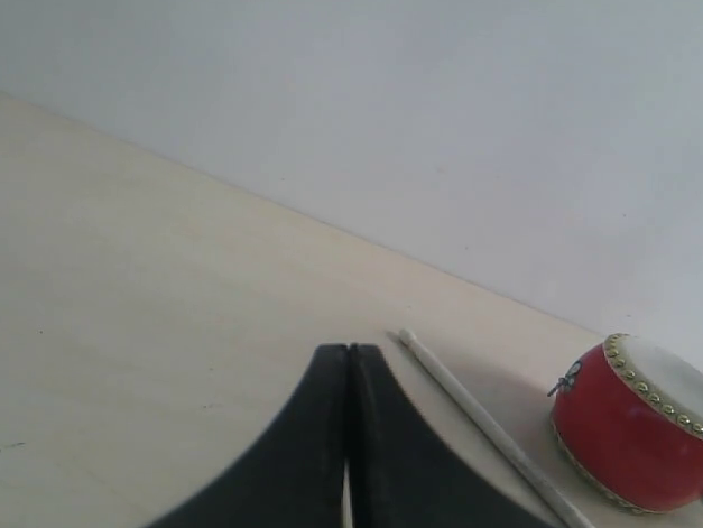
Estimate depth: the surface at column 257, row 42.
The camera sees the surface at column 257, row 42 at a depth of 59.7 centimetres.

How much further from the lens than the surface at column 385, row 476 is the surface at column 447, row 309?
The offset in depth of the surface at column 447, row 309 relative to the surface at column 385, row 476 is 57.1 centimetres.

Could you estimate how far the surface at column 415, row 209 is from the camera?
The camera sees the surface at column 415, row 209 at a depth of 69.0 centimetres.

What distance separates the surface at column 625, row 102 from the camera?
Seen from the camera, the surface at column 625, row 102 lies at a depth of 61.9 centimetres.

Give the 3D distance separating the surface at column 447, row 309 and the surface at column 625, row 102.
Going straight from the surface at column 447, row 309 to the surface at column 625, row 102 covers 30.6 centimetres.

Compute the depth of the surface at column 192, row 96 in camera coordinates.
Along the camera's viewing axis, the surface at column 192, row 96 is 63.0 centimetres out.

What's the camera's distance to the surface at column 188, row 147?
The z-distance from the camera to the surface at column 188, row 147 is 66.0 centimetres.

